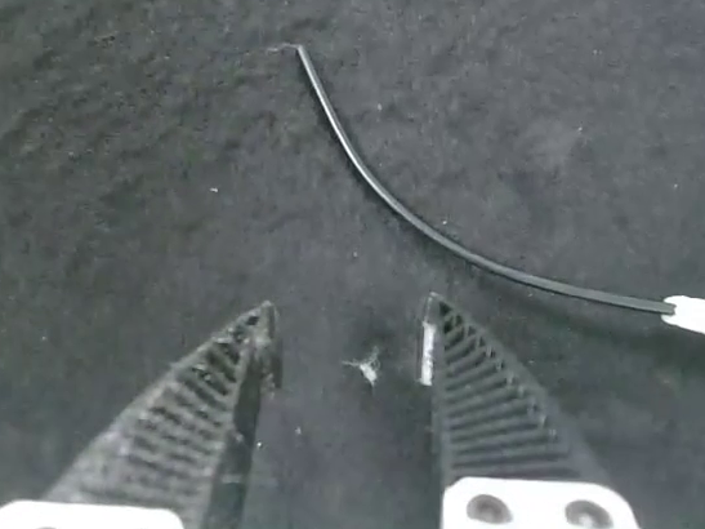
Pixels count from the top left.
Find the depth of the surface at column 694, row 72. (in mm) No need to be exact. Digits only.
174

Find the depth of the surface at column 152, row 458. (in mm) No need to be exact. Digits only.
86

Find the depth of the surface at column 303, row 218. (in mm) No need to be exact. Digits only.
160

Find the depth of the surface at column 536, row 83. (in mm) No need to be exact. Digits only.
169

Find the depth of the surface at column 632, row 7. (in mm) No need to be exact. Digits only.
174

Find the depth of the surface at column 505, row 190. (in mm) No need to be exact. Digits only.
166

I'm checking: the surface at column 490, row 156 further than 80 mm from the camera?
Yes.

